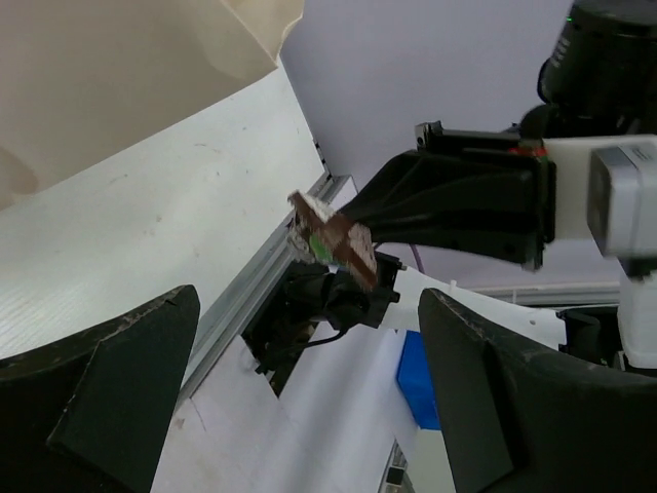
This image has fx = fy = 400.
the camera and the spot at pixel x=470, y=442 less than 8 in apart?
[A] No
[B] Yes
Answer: B
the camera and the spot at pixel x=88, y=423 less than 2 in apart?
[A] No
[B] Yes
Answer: A
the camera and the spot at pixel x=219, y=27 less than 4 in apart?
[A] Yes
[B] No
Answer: A
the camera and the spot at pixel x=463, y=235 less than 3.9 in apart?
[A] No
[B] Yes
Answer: A
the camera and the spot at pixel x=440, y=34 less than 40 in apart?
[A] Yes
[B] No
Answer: A
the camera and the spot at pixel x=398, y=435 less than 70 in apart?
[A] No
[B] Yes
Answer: B
